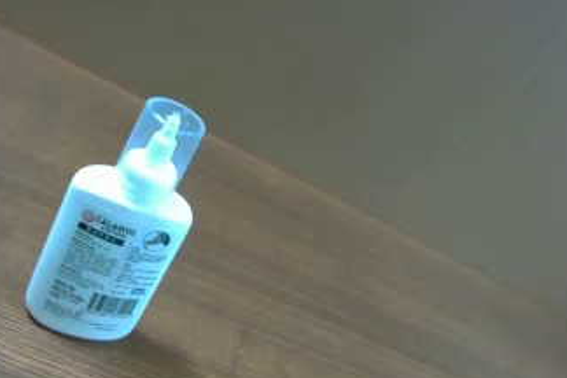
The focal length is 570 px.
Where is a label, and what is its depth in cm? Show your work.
Location: (119, 254)
Endpoints: (64, 255), (153, 289)
Size in the image = √((153 − 64)² + (289 − 255)²) = 95 px
True size ≈ 4.8 cm
Distance = focal length × true size / size in the image = 570 × 4.8 / 95 = 28.8 cm
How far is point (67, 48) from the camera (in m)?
0.571
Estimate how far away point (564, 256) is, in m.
0.686
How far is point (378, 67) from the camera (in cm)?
57.1
